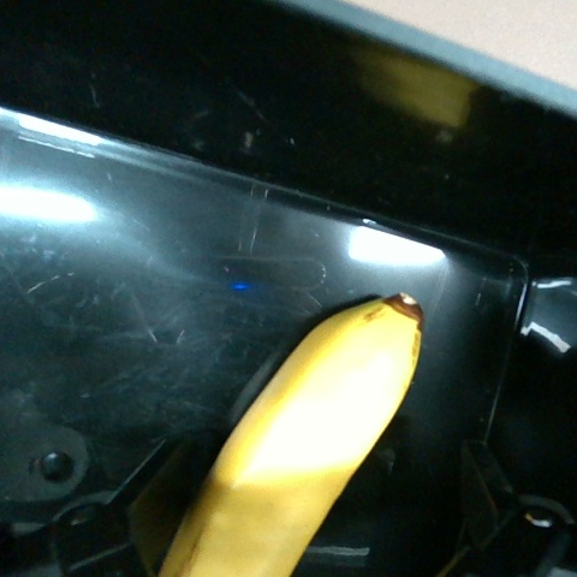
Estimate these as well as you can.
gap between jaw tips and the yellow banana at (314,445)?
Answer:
41 millimetres.
